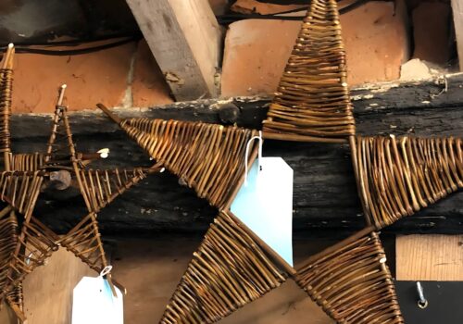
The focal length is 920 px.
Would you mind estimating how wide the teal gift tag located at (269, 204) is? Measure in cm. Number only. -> 7.2
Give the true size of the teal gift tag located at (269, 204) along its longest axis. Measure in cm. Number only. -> 13.5
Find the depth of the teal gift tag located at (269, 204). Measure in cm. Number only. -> 106.8
